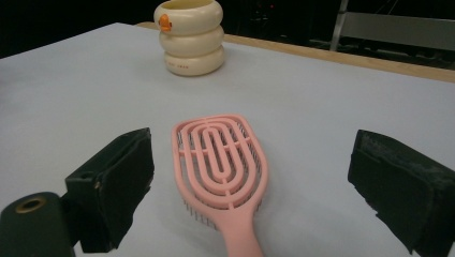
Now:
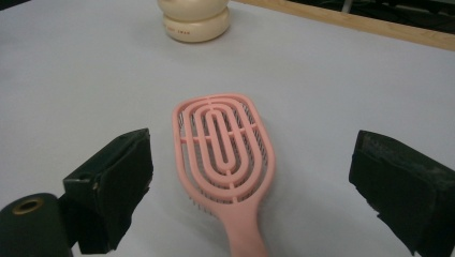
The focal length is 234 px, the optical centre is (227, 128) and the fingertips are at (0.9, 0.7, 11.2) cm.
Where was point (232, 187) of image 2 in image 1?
[228, 194]
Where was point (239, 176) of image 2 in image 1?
[235, 184]
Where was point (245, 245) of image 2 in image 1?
[241, 249]
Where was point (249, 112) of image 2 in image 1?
[243, 129]
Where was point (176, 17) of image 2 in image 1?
[176, 53]
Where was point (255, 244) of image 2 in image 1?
[252, 248]
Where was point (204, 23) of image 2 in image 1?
[201, 58]
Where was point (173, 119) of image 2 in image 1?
[172, 135]
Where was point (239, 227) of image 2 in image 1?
[235, 232]
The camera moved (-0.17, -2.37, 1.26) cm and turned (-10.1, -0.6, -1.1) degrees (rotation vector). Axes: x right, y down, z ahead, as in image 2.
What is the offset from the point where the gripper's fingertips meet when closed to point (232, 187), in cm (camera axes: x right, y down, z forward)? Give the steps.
In image 1: (228, 194)
Lens distortion: small
Without the rotation = (228, 194) rotated by (10.1, 0.6, 1.1) degrees = (230, 151)
Disparity in y = 151 - 187 = -36 px
Pixels from centre = 151 - 128 = 23 px
Depth = (focal length · move down - pixels from centre · move ahead) / disparity = (234 · (-2.37) - 23 · 1.26) / (-36) = (-554.58 - 28.98) / (-36) = -583.56 / (-36) = 16.2 cm
Right of the camera = (x - centre x) · depth / focal length = (232 - 227) · 16.2 / 234 = 0.3 cm
Down from the camera = (y - centre y) · depth / focal length = (187 - 128) · 16.2 / 234 = 4.1 cm
Offset = (right, down, depth) - fingertips = (0.3, 4.1, 16.2) - (0.9, 0.7, 11.2) = (-0.6, 3.4, 5.0) cm
Would closing now pinch that exact spot? no
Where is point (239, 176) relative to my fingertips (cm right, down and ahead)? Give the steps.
In image 1: (235, 184)
Lens distortion: small
Without the rotation = (235, 184) rotated by (10.1, 0.6, 1.1) degrees = (237, 142)
Disparity in y = 142 - 176 = -34 px
Pixels from centre = 142 - 128 = 14 px
Depth = (focal length · move down - pixels from centre · move ahead) / disparity = (234 · (-2.37) - 14 · 1.26) / (-34) = (-554.58 - 17.64) / (-34) = -572.22 / (-34) = 16.8 cm
Right of the camera = (x - centre x) · depth / focal length = (239 - 227) · 16.8 / 234 = 0.9 cm
Down from the camera = (y - centre y) · depth / focal length = (176 - 128) · 16.8 / 234 = 3.4 cm
Offset = (right, down, depth) - fingertips = (0.9, 3.4, 16.8) - (0.9, 0.7, 11.2) = (0.0, 2.7, 5.6) cm
Would closing now pinch that exact spot? no
